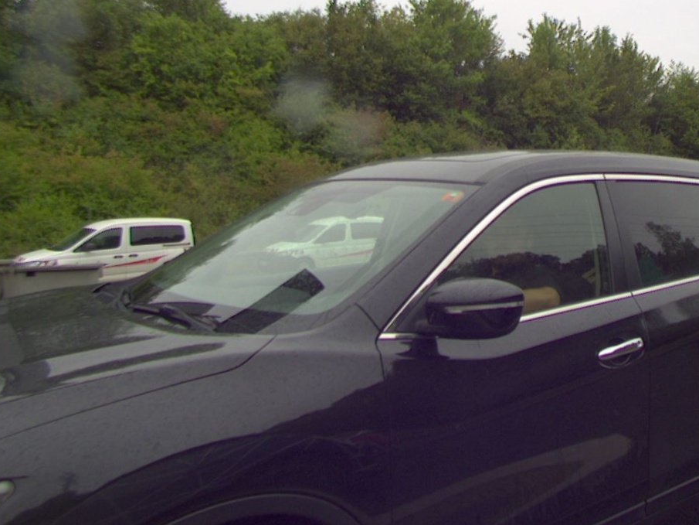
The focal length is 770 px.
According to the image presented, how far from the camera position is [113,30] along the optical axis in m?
34.7

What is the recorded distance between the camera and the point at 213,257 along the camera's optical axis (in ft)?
10.9

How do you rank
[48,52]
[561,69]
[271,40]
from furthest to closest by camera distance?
1. [561,69]
2. [271,40]
3. [48,52]

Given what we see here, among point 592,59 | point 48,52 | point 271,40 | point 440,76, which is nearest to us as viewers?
point 48,52

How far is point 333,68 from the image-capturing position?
124ft

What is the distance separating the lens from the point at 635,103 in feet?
174

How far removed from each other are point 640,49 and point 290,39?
30457mm

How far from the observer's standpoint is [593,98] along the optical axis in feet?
149

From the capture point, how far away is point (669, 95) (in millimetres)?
55184

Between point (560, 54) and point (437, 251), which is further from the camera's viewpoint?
point (560, 54)

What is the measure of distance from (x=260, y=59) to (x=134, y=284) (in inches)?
1422

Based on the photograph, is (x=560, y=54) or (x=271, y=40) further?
(x=560, y=54)

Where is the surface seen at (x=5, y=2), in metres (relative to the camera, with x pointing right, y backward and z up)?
(-14.24, -33.66, 10.52)

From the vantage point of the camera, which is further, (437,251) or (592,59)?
(592,59)

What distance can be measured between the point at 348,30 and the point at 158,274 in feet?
120

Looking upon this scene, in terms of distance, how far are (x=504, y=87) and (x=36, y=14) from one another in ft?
81.0

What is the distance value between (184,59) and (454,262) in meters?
33.1

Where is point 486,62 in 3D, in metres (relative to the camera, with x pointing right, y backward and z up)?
(8.66, -47.31, 12.25)

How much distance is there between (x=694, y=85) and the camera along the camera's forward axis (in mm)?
53622

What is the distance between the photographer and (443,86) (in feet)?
152

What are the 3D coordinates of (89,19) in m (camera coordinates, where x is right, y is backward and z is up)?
(-11.22, -34.71, 10.25)

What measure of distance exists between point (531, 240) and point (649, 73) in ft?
198

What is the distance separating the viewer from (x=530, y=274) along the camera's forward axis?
430cm
